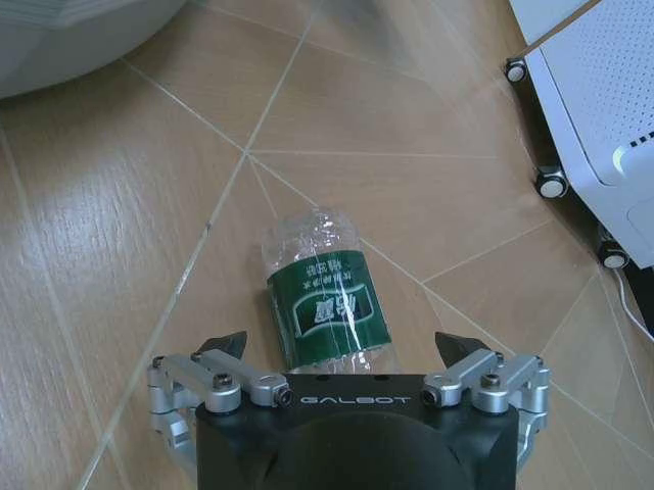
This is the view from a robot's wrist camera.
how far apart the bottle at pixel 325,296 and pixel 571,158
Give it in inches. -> About 30.2 inches.
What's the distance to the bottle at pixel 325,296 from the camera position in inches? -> About 8.5 inches.
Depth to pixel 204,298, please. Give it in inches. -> About 9.0 inches.
